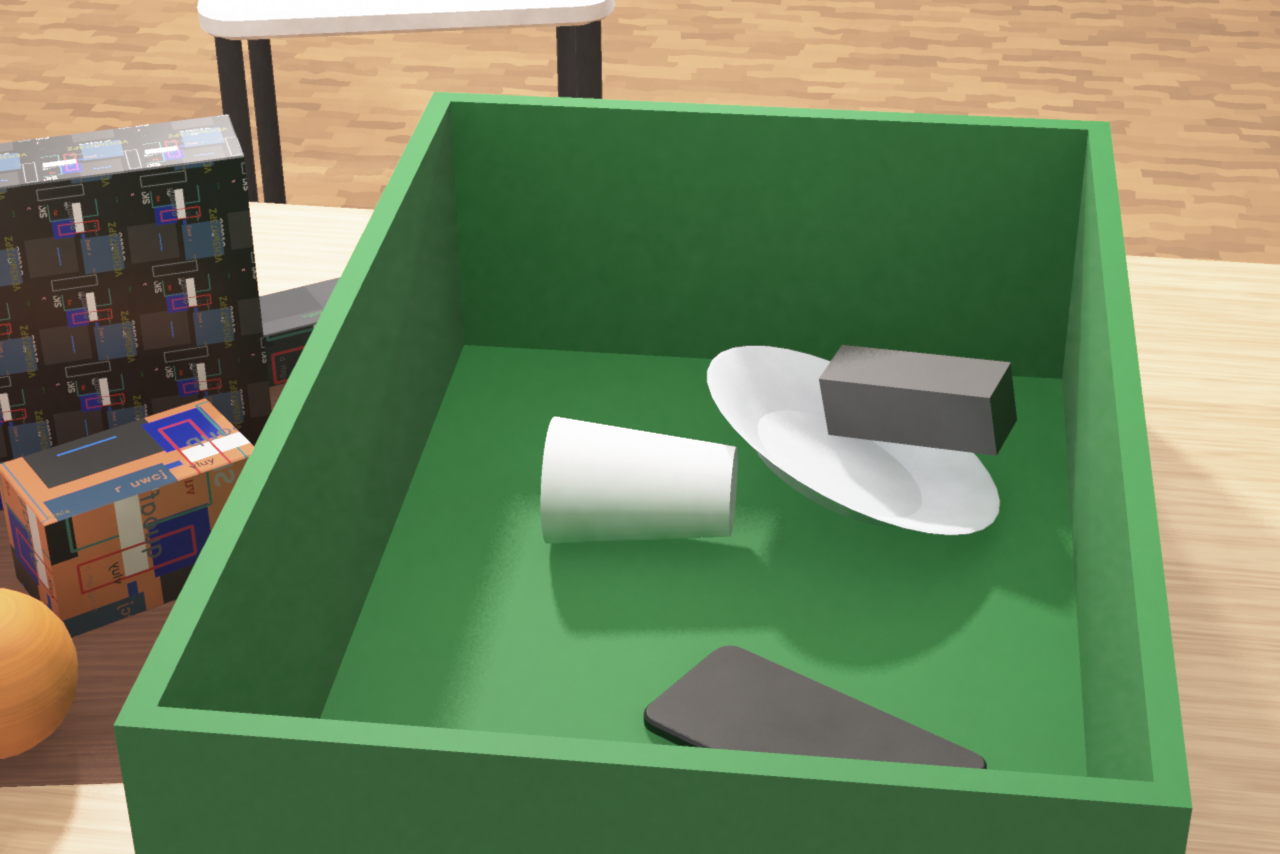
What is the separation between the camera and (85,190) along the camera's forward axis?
3.950ft

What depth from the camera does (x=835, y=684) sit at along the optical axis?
3.749ft

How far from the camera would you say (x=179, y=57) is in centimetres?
344.7

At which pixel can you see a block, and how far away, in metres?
(919, 399), 1.250 metres

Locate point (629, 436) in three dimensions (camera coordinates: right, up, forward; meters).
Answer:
(-0.006, -0.005, 1.222)

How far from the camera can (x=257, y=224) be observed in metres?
1.592

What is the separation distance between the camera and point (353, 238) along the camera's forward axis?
1572 mm

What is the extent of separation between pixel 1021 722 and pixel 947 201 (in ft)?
1.183

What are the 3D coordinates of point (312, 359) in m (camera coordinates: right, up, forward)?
(-0.157, 0.032, 1.091)

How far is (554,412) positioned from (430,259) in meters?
0.123

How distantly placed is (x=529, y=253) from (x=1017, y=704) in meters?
0.445

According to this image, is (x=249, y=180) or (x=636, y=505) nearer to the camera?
(x=636, y=505)

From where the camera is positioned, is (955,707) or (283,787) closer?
(283,787)

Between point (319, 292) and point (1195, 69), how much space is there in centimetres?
225.1

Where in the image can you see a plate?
(840, 465)

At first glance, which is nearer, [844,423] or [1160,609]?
[1160,609]

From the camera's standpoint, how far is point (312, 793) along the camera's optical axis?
2.830 feet

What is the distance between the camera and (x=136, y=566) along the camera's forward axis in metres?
1.187

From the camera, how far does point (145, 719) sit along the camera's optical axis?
86.0 cm
